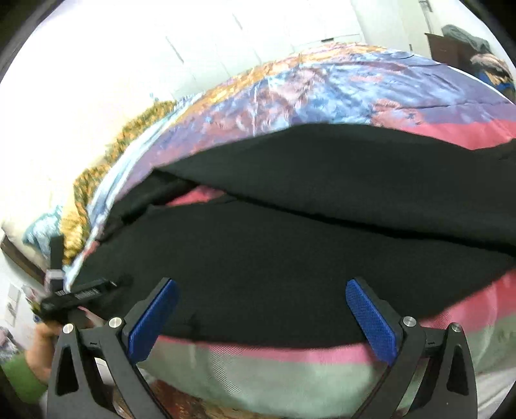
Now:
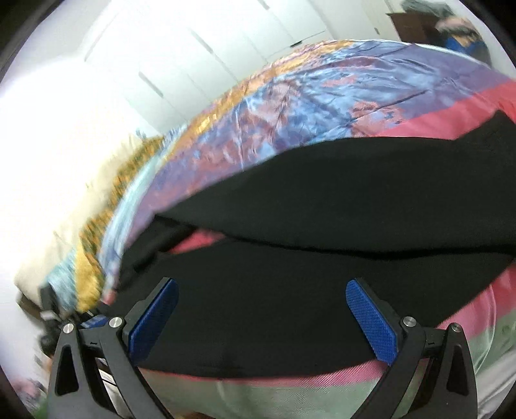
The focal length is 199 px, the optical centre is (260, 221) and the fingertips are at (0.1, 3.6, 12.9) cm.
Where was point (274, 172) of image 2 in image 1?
[287, 141]
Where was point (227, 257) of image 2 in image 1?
[224, 213]
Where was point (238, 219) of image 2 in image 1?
[242, 177]
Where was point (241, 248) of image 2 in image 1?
[241, 207]
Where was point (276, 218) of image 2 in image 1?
[284, 181]
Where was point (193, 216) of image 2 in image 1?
[193, 172]
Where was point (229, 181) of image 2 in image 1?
[238, 144]
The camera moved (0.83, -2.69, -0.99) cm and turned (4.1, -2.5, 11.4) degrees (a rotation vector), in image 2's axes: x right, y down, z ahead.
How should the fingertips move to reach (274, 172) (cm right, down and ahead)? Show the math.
Same point in image 1: (287, 141)
Lens distortion: too large to triangulate
Depth by eye ≈ 24.1 cm
Right of the camera = (x − centre x) × depth ÷ focal length = (274 − 260) × 24.1 ÷ 199 = 1.7 cm
Down from the camera = (y − centre y) × depth ÷ focal length = (172 − 221) × 24.1 ÷ 199 = -5.9 cm
From the fingertips = (right, down, depth) − fingertips = (1.7, -5.9, 24.1) − (0.1, 3.6, 12.9) = (1.6, -9.5, 11.2) cm
Between the fingers? no
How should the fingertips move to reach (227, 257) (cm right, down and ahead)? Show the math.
Same point in image 1: (224, 213)
Lens distortion: small
Corrected for the turn = (224, 213) rotated by (-4.1, 2.5, -11.4) degrees = (233, 234)
Shift in y = 234 − 257 = -23 px
Pixels from centre = 234 − 221 = 13 px
Depth = (focal length × move down − pixels from centre × move ahead) ÷ shift = (199 × (-2.69) − 13 × (-0.99)) ÷ (-23) = (-535.31 − (-12.87)) ÷ (-23) = -522.44 ÷ (-23) = 22.7 cm
Right of the camera ≈ -3.9 cm
Down from the camera ≈ 4.3 cm
From the fingertips = (right, down, depth) − fingertips = (-3.9, 4.3, 22.7) − (0.1, 3.6, 12.9) = (-4.0, 0.7, 9.8) cm
Between the fingers? no
